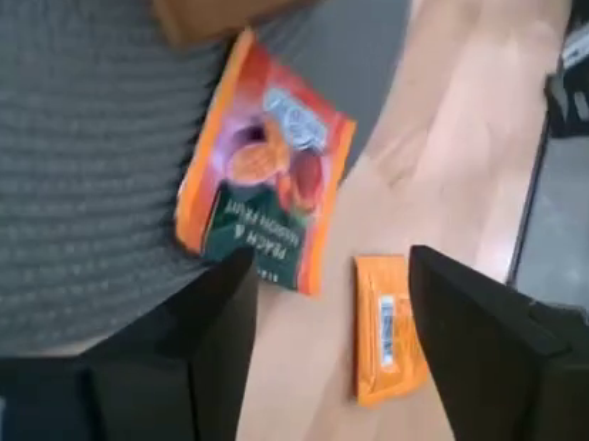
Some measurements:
Query: If an outpainting tool extended the scene outward past the barcode near [386, 300], away from the large orange sachet near [266, 168], which border would grow, right or left?
Result: right
Query: In the camera view, does sliding the large orange sachet near [266, 168] toward the barcode near [386, 300] mean moving it right or left?
Result: right
Query: When handing tools across in bottom-to-top image order, which of the large orange sachet near [266, 168] or the barcode near [386, 300] passes over first?
Result: the barcode
